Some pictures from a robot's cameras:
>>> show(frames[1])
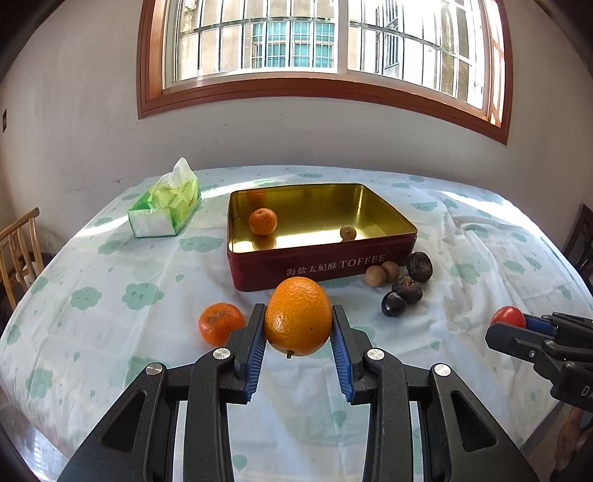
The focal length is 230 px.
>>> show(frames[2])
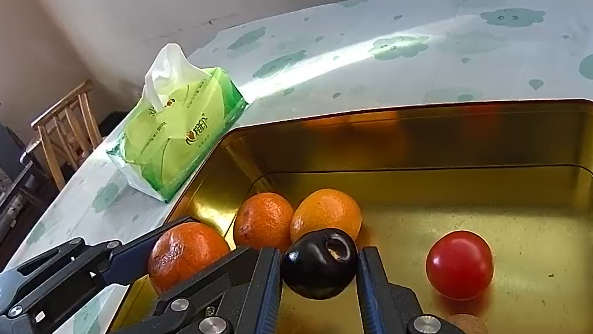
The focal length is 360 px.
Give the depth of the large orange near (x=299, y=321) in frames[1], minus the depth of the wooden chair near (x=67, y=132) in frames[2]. -97.8 cm
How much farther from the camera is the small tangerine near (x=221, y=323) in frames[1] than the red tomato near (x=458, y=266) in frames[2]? 3.9 cm
